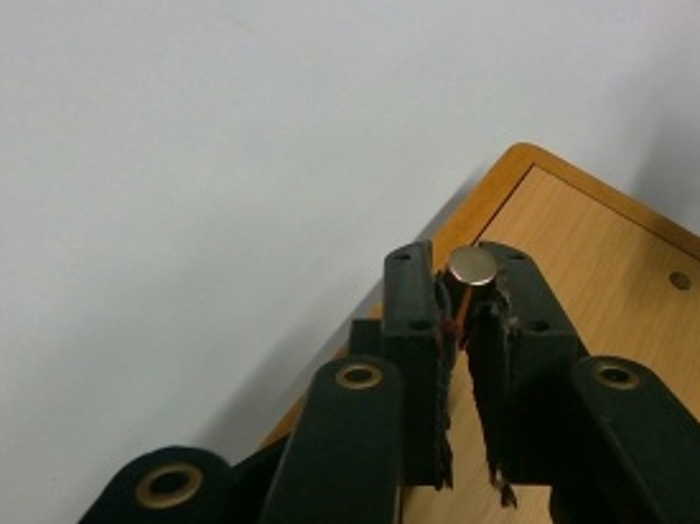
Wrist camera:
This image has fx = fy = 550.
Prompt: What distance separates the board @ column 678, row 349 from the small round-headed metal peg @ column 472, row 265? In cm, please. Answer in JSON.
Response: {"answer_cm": 8.3}

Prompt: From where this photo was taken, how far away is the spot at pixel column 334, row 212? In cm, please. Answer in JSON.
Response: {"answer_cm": 16.6}

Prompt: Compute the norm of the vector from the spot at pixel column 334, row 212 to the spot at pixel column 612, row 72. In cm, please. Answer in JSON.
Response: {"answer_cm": 14.7}

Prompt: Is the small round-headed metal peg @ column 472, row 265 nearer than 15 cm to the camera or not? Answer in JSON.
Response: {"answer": true}

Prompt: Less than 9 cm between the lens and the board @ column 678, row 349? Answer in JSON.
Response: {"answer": false}

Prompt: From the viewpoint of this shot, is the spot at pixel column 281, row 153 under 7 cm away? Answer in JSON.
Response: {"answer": false}

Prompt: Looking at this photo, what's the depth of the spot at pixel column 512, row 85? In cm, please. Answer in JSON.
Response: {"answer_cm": 21.4}

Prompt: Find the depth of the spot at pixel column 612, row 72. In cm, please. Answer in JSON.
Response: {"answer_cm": 22.7}

